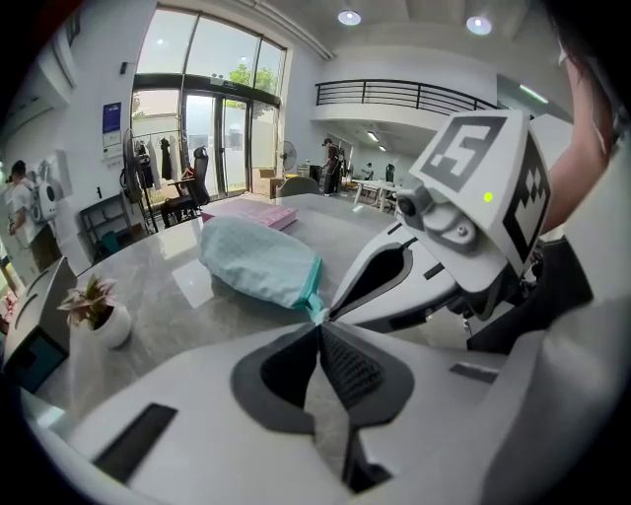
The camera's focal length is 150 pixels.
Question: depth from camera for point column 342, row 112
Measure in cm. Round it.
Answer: 326 centimetres

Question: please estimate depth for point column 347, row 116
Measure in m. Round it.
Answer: 3.25 metres

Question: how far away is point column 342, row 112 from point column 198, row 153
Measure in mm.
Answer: 3894 millimetres

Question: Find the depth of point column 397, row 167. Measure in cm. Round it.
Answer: 439 centimetres

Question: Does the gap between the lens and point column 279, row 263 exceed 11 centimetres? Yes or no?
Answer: Yes

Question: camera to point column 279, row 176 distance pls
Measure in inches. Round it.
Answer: 147 inches

